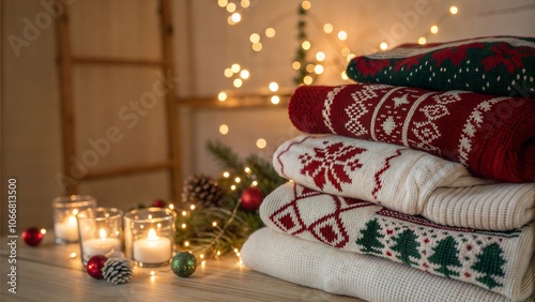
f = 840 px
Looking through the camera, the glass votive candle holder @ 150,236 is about 112.9 cm away.
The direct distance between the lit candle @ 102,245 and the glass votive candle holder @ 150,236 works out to 7.0 cm.
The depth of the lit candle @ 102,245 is 114.2 cm.
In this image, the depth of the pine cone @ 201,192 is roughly 130.0 cm.
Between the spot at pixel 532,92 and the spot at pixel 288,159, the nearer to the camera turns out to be the spot at pixel 532,92.
